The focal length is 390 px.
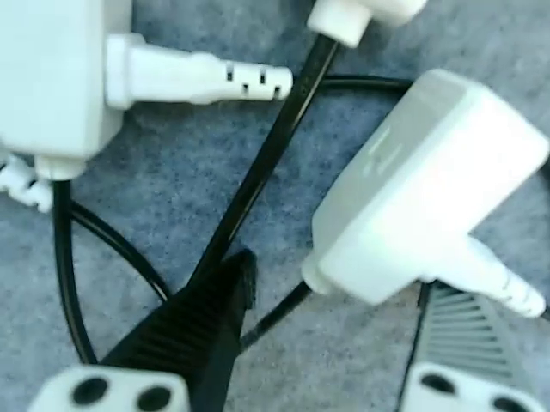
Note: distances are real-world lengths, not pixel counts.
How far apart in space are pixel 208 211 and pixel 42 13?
0.06 metres

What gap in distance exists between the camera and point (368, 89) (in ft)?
0.29

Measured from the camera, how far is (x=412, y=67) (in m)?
0.09

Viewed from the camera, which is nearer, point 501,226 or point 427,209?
point 427,209

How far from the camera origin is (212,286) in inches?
4.09

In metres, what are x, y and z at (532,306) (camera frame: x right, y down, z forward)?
(0.065, 0.025, 0.098)

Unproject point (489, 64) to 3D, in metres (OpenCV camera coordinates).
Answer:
(0.048, -0.032, 0.087)

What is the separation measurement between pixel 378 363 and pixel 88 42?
0.379 ft

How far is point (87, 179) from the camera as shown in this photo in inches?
4.08

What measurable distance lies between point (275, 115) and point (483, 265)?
60 millimetres

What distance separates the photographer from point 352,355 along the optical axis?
0.400 ft

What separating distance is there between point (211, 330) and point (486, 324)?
64 mm

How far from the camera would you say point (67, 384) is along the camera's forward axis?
0.07 metres

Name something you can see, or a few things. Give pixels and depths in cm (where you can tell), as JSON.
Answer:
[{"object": "white moulded plug", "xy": [198, 76], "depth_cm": 7.5}, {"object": "black cable", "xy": [267, 154]}]

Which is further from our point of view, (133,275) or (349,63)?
(133,275)

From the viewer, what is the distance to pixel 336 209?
8.8 centimetres

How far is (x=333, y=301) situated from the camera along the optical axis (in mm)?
115

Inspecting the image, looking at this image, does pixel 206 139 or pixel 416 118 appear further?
pixel 206 139
